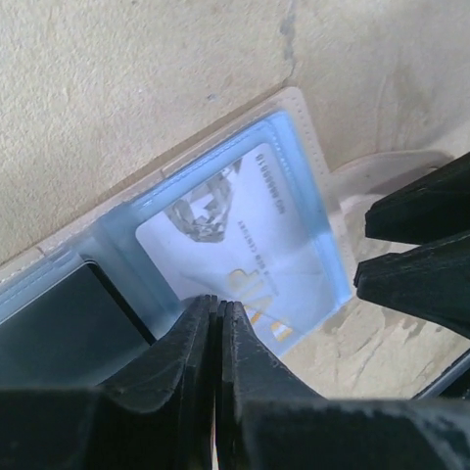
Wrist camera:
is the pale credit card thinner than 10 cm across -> Yes.
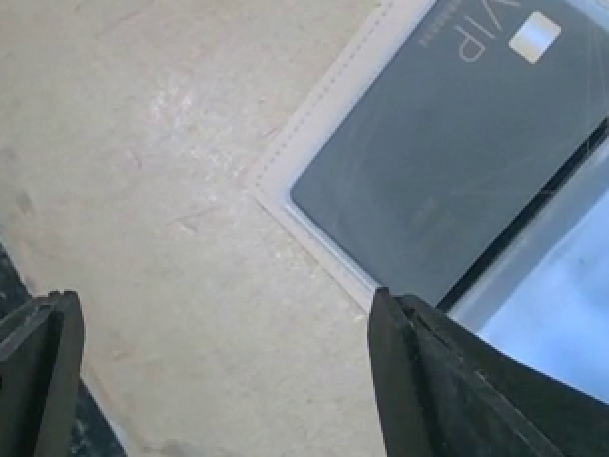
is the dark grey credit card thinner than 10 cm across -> Yes.
